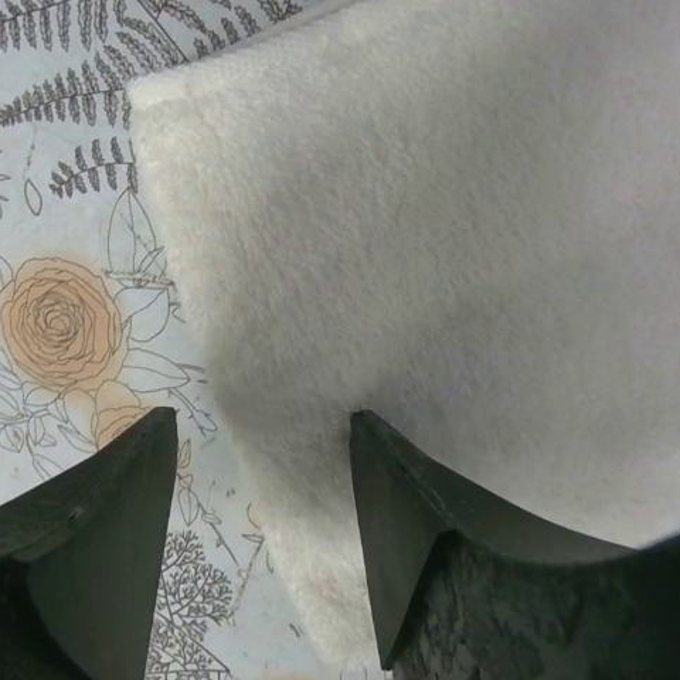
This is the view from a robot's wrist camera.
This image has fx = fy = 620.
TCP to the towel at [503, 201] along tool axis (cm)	2.3
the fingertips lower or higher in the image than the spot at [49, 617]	higher
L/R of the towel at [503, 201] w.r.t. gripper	right
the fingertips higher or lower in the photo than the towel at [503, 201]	lower
